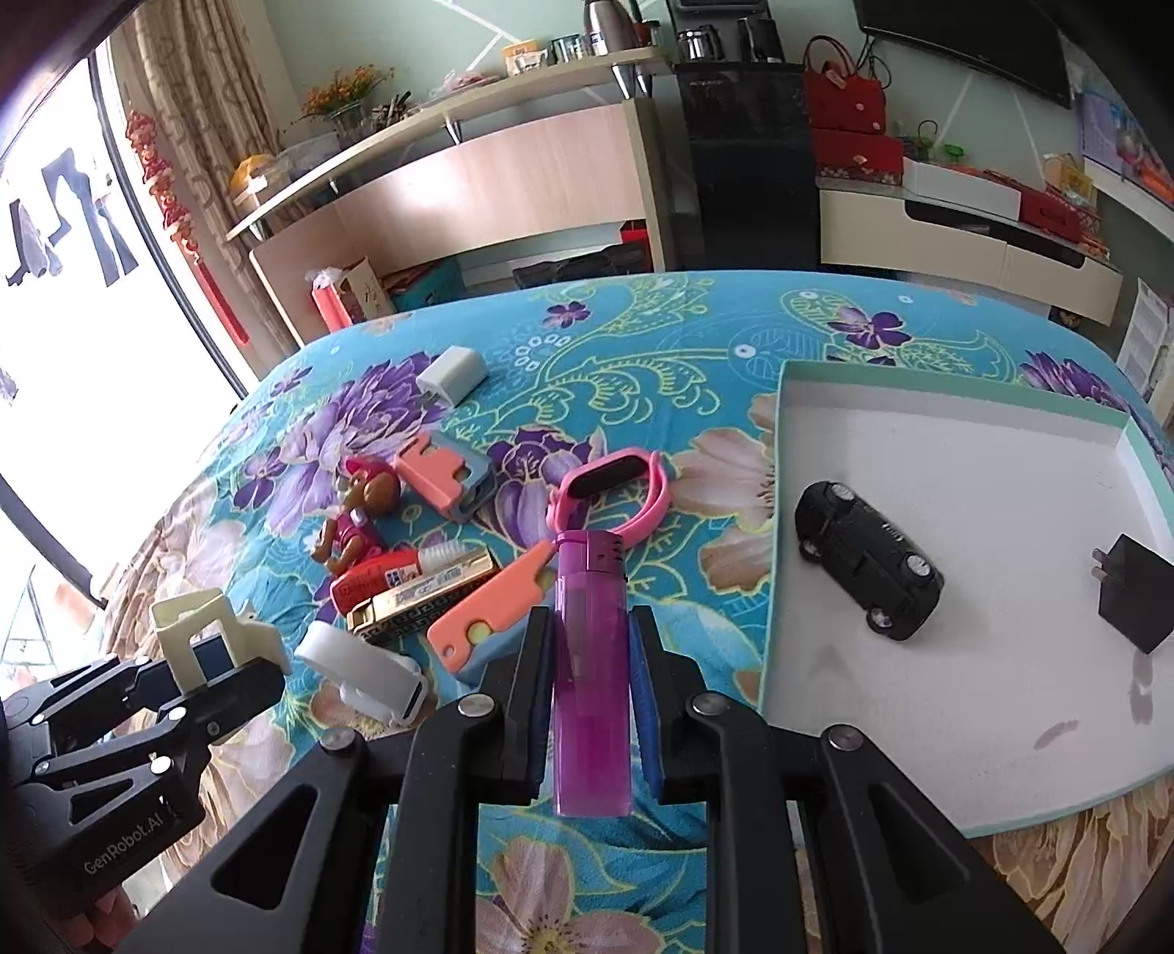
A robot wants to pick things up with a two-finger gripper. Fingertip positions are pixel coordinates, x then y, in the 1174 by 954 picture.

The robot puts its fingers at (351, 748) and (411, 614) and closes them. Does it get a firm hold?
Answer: Yes

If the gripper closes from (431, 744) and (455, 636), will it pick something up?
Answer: No

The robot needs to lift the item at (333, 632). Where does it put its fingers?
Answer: [[357, 727], [382, 630]]

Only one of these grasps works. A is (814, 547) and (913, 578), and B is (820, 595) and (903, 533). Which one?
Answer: B

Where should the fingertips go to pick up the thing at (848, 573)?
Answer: [[879, 656], [949, 594]]

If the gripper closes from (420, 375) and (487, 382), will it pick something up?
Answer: Yes

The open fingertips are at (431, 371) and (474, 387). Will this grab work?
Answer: Yes

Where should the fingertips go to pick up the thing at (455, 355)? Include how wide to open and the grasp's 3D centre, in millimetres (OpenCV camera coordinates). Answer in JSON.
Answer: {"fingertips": [[434, 404], [489, 358]], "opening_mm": 59, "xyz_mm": [-93, -94, 323]}

